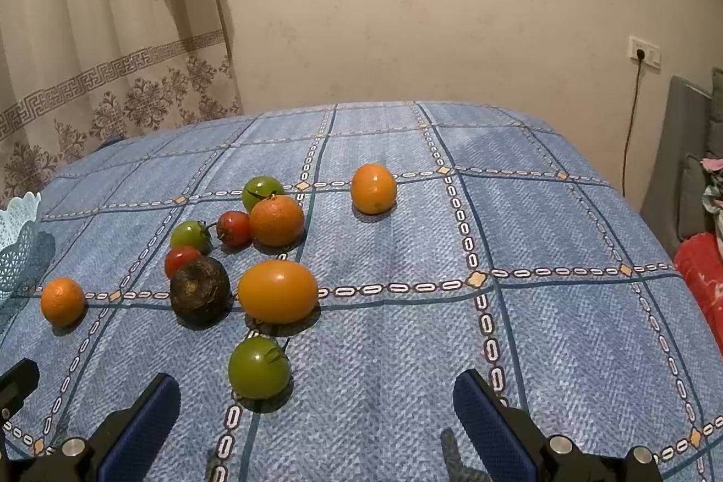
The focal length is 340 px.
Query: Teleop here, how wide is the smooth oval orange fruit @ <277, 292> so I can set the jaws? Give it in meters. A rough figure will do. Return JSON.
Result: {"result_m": 0.04}
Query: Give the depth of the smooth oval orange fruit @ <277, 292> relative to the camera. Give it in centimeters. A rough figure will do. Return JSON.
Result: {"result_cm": 17}
